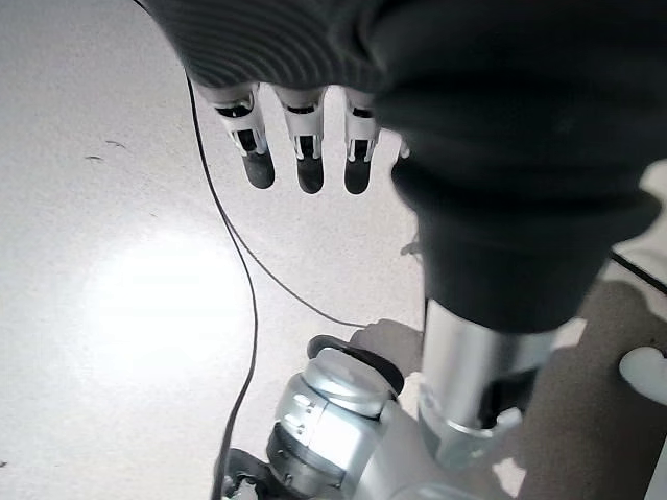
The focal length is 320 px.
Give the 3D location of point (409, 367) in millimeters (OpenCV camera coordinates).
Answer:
(152, 237, 627)

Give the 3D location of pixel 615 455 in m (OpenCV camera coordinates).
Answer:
(0.564, 0.413, 0.625)

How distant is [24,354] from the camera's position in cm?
59.8

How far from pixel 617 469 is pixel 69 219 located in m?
1.21

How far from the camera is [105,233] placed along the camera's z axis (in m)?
0.65

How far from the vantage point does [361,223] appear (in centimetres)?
67.6

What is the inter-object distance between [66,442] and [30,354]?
7.11 inches

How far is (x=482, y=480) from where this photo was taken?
0.62 meters

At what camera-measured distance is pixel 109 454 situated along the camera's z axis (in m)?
0.57

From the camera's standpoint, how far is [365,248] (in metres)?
0.67

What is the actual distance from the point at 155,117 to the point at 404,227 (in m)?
0.57

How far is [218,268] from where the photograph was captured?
638mm

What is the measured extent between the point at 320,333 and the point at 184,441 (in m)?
0.32

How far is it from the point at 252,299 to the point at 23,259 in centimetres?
45.8

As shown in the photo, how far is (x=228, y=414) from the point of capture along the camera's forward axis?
1.919 ft

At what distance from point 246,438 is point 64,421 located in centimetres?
34.7

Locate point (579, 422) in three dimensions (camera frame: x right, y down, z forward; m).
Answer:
(0.499, 0.350, 0.639)

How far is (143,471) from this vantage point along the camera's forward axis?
0.56 metres
